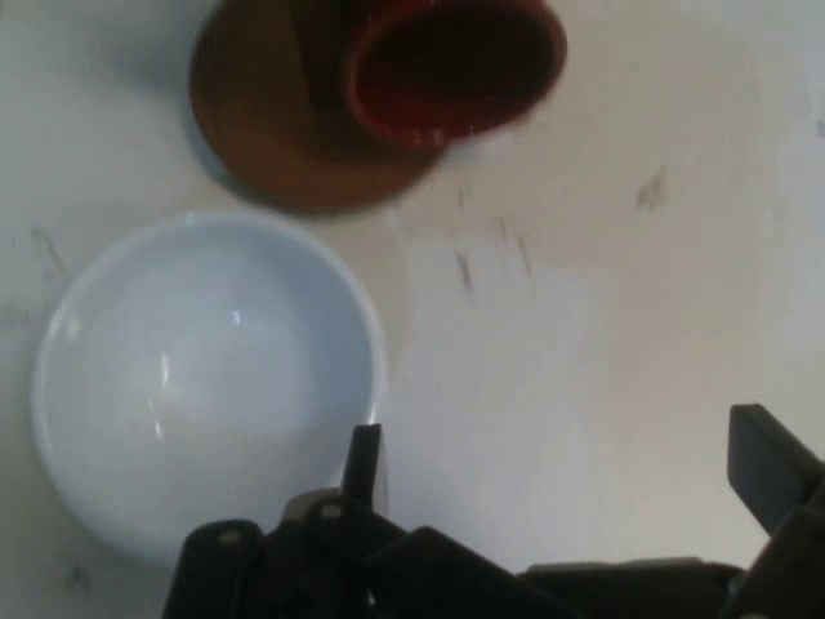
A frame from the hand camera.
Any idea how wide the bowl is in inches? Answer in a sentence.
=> For the bowl, the width is 5.9 inches.
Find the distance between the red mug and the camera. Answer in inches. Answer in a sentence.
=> From where the picture was taken, the red mug is about 15.3 inches away.
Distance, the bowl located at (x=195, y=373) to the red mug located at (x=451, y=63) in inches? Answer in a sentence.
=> As the crow flies, the bowl to the red mug is 7.7 inches.
